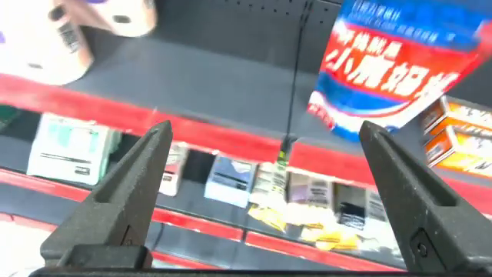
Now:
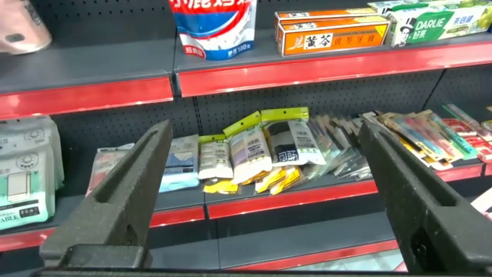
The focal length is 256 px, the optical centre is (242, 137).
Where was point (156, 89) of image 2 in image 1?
[262, 150]
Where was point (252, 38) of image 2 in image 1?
[400, 126]
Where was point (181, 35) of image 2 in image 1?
[315, 92]
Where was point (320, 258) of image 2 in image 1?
out of view
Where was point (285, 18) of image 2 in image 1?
[456, 113]
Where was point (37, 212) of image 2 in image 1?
[88, 173]
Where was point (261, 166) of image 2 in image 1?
[320, 218]
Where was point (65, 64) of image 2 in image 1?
[166, 72]
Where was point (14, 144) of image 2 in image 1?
hidden
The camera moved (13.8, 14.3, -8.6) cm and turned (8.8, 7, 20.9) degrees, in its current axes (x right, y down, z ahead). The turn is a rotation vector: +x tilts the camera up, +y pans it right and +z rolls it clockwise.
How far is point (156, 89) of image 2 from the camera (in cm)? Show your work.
Same point in image 1: (262, 150)
Lens distortion: small
Corrected for the turn = (262, 150) rotated by (-8.8, -7, -20.9) degrees = (242, 187)
Parallax in y = 187 - 89 = 98 px
Pixels from centre = 187 - 137 = 50 px
Depth = (focal length · move down - pixels from centre · move ahead) / parallax = (256 · 14.3 - 50 · (-8.6)) / 98 = (3660.8 - (-430)) / 98 = 4090.8 / 98 = 41.7 cm
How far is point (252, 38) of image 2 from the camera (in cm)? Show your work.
Same point in image 1: (400, 126)
Lens distortion: small
Corrected for the turn = (400, 126) rotated by (-8.8, -7, -20.9) degrees = (353, 118)
Parallax in x = 353 - 252 = 101 px
Pixels from centre = 353 - 242 = 111 px
Depth = (focal length · move right - pixels from centre · move ahead) / parallax = (256 · 13.8 - 111 · (-8.6)) / 101 = (3532.8 - (-954.6)) / 101 = 4487.4 / 101 = 44.4 cm
